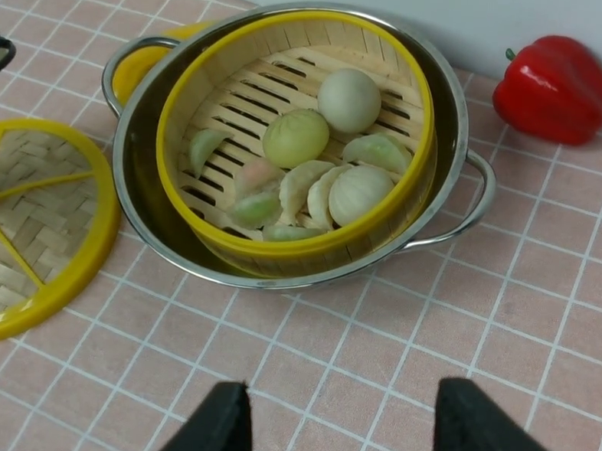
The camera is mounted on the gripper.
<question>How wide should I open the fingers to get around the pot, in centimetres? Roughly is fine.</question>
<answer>27</answer>
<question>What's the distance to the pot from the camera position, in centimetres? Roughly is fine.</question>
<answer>54</answer>
